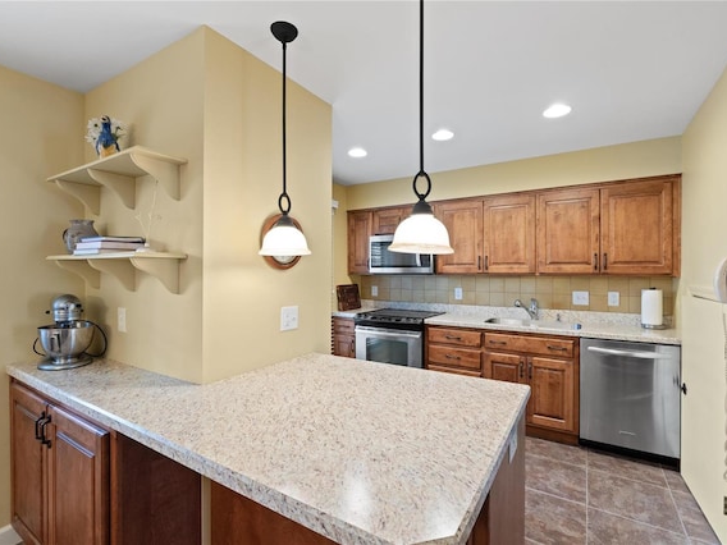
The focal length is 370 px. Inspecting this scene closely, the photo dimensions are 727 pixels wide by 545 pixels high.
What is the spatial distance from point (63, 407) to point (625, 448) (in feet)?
11.0

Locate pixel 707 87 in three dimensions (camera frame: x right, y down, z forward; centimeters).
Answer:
(188, -101, 194)

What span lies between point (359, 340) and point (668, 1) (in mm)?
3148

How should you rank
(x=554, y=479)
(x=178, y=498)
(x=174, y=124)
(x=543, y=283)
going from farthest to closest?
1. (x=543, y=283)
2. (x=554, y=479)
3. (x=174, y=124)
4. (x=178, y=498)

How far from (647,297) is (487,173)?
5.52ft

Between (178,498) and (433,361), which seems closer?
(178,498)

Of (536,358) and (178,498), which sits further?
(536,358)

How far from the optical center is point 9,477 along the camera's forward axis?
6.19 ft

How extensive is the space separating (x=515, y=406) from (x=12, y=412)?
234 centimetres

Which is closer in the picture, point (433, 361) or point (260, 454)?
point (260, 454)

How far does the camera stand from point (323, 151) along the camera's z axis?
214 centimetres

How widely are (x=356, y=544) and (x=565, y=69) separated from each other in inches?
85.1

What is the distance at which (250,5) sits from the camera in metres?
1.43

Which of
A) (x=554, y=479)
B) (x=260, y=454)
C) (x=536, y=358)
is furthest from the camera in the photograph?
(x=536, y=358)

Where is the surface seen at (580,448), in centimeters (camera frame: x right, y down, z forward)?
(166, 135, 275)

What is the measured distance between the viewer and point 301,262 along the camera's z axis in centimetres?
201

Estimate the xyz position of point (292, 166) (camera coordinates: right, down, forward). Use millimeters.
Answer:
(-368, -551, 1922)

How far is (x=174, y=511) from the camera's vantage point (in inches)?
52.4

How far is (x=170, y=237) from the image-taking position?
5.34 ft

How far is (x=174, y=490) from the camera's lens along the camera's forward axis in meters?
1.33

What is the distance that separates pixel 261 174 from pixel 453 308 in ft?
8.87

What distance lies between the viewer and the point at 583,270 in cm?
299

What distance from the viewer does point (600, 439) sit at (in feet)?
8.74
